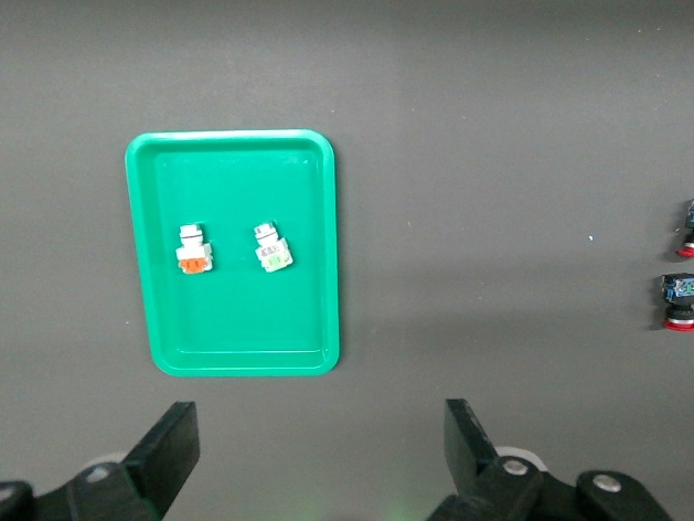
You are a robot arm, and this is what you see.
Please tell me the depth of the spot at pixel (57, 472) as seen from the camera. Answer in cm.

It's 68.0 cm away.

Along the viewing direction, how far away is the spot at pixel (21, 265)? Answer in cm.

Approximately 60.3 cm.

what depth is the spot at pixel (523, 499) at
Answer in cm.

Approximately 9.3 cm.

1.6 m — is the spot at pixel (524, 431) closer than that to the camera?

yes

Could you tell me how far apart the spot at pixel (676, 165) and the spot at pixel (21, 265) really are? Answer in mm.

The distance is about 904 mm.

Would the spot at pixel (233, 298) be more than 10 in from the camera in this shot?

yes

